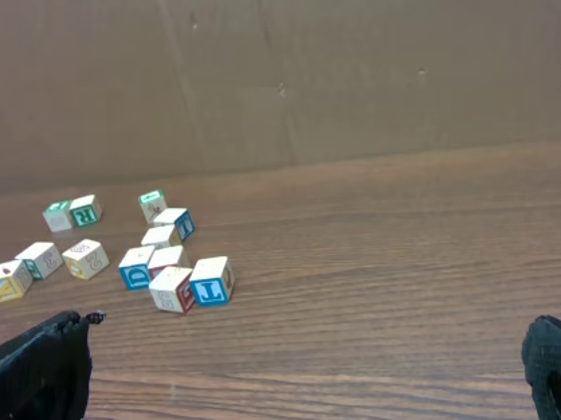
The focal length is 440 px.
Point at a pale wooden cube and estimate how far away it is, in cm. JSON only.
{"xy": [86, 259], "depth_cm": 46.7}
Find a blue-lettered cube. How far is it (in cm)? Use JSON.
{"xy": [211, 279], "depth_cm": 38.5}
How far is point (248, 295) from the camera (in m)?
0.40
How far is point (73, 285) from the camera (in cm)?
46.7
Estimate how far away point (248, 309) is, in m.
0.38
